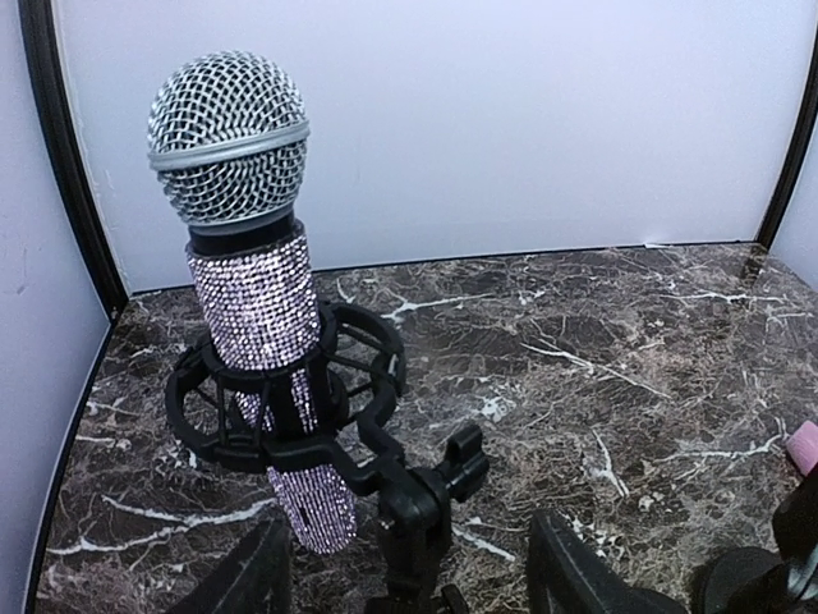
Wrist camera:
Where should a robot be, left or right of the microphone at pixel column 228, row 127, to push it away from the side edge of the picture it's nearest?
Left
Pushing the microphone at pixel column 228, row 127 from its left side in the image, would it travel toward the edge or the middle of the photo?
The middle
